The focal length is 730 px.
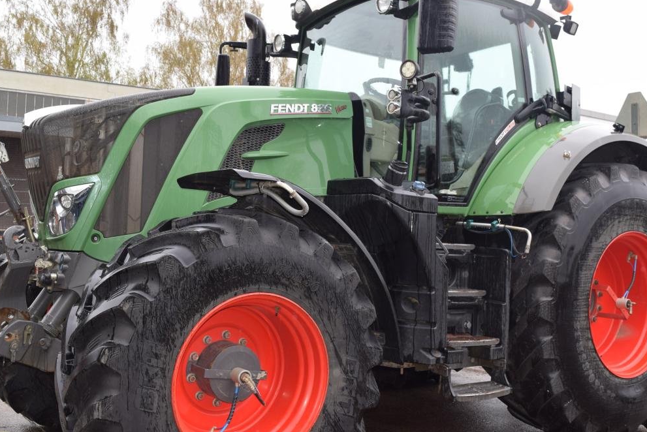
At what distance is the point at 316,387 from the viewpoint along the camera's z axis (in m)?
3.26

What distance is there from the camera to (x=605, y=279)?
15.7 ft

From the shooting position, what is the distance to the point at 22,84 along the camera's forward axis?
22843mm

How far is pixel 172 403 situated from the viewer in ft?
9.23

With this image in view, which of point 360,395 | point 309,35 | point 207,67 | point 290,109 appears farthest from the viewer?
point 207,67

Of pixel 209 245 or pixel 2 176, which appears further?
pixel 2 176

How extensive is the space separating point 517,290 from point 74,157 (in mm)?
2523

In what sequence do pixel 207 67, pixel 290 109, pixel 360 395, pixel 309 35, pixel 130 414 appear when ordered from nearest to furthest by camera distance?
pixel 130 414 < pixel 360 395 < pixel 290 109 < pixel 309 35 < pixel 207 67

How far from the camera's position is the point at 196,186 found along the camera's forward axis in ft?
10.8

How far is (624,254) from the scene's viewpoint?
4754 millimetres

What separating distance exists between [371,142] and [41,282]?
1.94 m

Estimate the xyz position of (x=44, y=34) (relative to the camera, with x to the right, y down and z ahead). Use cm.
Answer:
(-1072, -698, 2805)

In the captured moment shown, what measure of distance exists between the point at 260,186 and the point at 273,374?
0.89 m

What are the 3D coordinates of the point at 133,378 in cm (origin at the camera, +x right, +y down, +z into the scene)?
(-70, 60, 271)

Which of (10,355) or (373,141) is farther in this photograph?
(373,141)

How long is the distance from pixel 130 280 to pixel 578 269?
259 centimetres

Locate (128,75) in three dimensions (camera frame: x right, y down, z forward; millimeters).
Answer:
(-7609, -5489, 28455)

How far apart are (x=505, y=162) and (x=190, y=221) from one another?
2154 millimetres

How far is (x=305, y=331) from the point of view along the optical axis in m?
3.27

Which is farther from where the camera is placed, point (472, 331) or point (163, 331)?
point (472, 331)

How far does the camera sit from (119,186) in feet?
11.8

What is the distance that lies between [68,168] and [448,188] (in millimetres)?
2153

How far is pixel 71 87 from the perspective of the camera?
2314 centimetres
